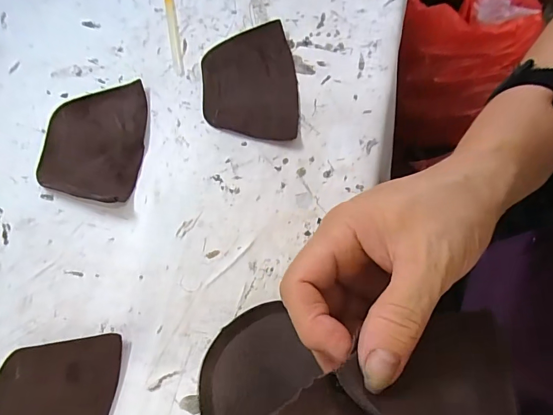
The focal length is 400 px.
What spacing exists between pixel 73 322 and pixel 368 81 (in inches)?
10.84

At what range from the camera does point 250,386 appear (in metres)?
0.223

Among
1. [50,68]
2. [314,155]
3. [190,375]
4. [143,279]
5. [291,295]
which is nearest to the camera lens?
[291,295]

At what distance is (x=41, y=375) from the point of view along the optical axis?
241mm

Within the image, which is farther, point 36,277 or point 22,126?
point 22,126

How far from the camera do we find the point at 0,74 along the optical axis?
34.7 centimetres

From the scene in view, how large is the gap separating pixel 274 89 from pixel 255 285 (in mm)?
158

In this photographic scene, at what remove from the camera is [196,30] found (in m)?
0.355

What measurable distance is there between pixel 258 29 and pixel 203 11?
58mm

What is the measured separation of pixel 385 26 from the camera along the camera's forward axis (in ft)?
1.121

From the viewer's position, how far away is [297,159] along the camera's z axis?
0.977ft

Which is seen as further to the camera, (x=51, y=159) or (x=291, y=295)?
(x=51, y=159)

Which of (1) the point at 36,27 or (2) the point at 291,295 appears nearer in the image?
(2) the point at 291,295

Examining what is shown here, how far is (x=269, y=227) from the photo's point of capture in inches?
10.94

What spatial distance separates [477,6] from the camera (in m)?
0.659

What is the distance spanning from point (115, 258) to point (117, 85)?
0.143m

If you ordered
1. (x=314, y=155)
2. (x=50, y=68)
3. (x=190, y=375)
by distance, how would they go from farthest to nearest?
(x=50, y=68) > (x=314, y=155) > (x=190, y=375)

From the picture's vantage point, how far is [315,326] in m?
0.161

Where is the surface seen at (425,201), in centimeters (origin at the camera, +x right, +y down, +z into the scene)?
(6.6, -0.2, 17.4)

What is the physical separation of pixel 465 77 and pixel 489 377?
1.868ft

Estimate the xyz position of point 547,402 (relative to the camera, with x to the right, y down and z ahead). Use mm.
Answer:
(182, 130, 247)

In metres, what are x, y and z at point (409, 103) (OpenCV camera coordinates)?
(0.229, -0.174, 0.687)

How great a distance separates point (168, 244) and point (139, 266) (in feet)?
0.078
